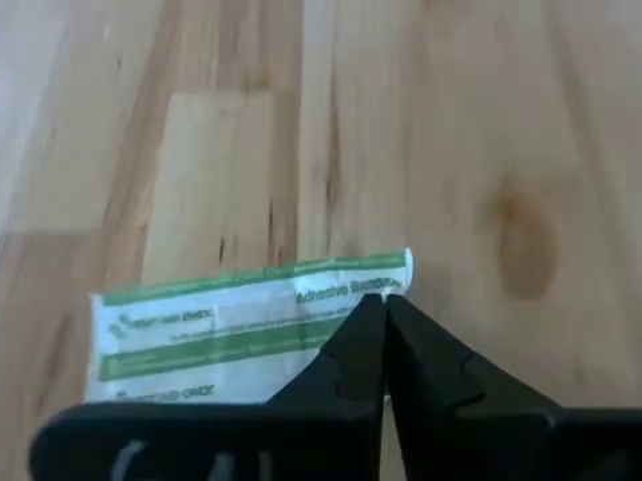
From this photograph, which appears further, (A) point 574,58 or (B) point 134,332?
(A) point 574,58

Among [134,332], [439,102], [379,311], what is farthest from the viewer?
[439,102]

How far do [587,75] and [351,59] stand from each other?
3.10 inches

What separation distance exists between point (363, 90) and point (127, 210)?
82 mm

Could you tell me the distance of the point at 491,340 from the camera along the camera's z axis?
0.108 m

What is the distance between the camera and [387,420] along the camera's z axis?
0.104 meters

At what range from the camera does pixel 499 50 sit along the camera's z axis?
0.470 ft

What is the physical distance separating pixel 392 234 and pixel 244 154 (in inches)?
2.04

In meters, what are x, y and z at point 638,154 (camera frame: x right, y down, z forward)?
(0.097, -0.026, 0.125)

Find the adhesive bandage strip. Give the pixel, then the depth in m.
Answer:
(241, 328), 0.114 m

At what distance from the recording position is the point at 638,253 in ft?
0.372

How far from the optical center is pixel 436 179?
0.127m

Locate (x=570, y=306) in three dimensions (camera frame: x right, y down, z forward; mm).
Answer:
(66, 17, 110)

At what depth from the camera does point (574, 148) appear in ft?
0.416

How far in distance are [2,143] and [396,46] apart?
131 mm

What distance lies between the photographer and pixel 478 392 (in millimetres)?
60

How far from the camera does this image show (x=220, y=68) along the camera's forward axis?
0.486 feet

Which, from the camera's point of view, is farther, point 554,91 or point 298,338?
point 554,91
